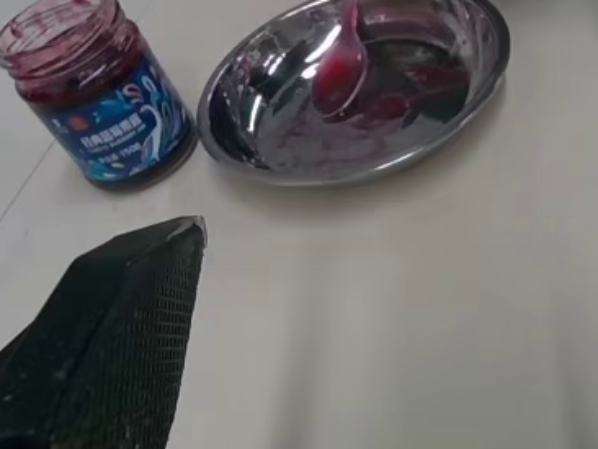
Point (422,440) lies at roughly 186 mm from the camera.
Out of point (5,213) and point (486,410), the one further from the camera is point (5,213).
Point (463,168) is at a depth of 248 mm.
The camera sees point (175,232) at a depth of 96 mm.
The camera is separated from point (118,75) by 271 mm.
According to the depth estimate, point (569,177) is 226 mm from the camera.
